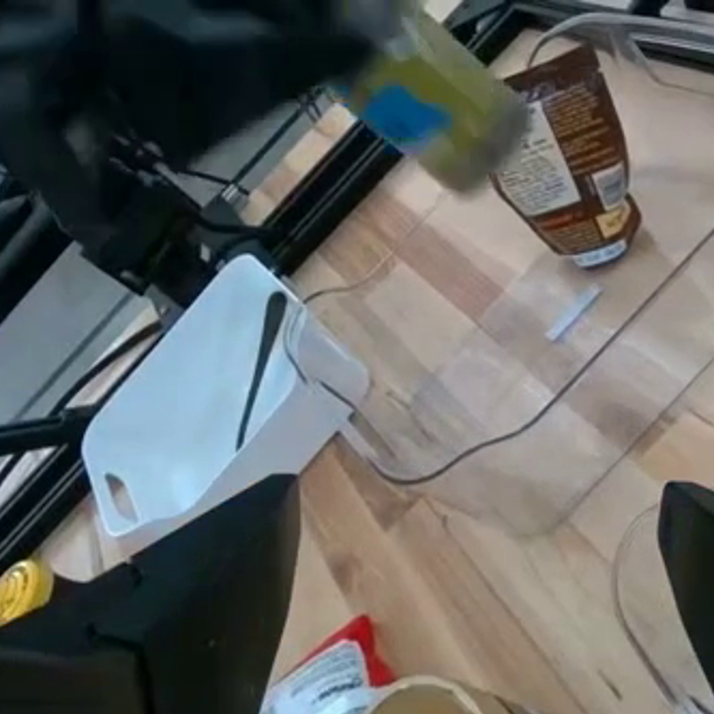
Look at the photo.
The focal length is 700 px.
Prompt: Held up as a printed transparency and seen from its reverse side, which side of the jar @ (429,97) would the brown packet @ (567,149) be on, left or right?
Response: left

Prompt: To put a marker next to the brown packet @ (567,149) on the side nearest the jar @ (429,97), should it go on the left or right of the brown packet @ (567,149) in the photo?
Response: left

